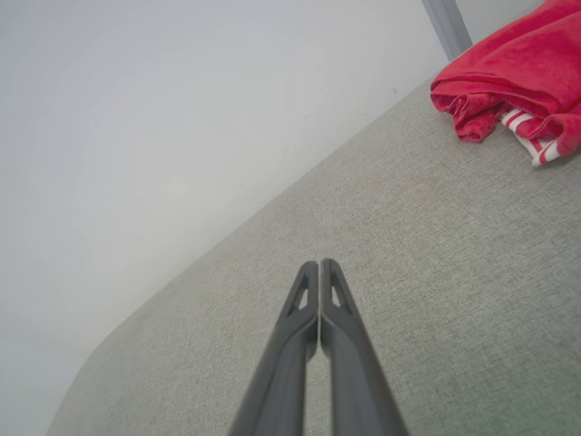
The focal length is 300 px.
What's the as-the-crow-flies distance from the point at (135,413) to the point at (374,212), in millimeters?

310 mm

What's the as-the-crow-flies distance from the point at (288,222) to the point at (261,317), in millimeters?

114 mm

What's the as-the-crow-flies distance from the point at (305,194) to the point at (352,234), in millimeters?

118 mm

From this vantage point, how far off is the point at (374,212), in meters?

0.247 m

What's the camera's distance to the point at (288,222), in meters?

0.337 m

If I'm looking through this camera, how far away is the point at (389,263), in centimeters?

20.4 cm

